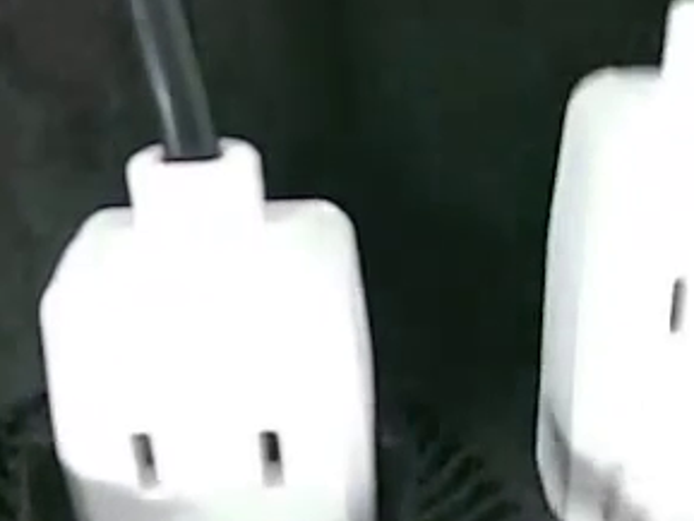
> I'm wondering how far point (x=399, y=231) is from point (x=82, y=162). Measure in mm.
approx. 37 mm
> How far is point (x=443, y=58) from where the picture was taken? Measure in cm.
approx. 11.8 cm
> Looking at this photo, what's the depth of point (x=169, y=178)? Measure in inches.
approx. 3.8 in
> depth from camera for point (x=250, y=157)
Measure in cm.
approx. 9.8 cm
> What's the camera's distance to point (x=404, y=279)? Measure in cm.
approx. 12.7 cm
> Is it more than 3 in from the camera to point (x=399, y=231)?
yes
